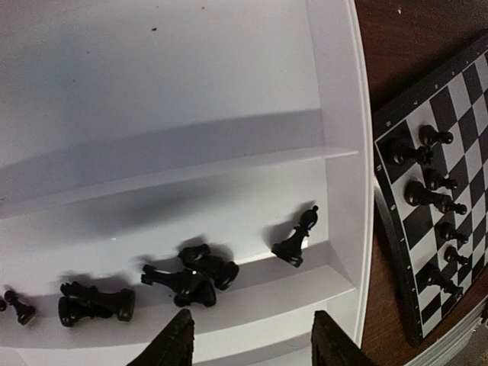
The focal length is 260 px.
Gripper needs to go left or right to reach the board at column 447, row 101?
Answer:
Easy: right.
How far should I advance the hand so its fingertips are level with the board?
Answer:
Close to 104 mm.
